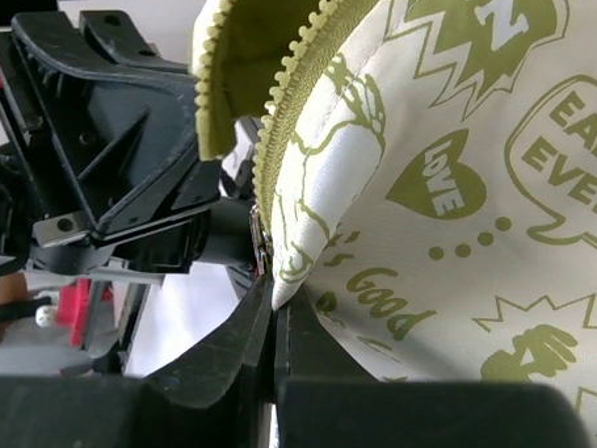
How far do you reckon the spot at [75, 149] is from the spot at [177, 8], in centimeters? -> About 47.2 centimeters, straight-line.
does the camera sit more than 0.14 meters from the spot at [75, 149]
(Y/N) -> Y
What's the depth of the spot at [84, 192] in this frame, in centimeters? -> Depth: 20.6 centimeters.
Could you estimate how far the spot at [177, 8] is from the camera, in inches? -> It's about 24.3 inches away.
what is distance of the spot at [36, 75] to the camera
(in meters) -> It's 0.214 meters away.
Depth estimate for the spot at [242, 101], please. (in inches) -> 6.2 inches, roughly.
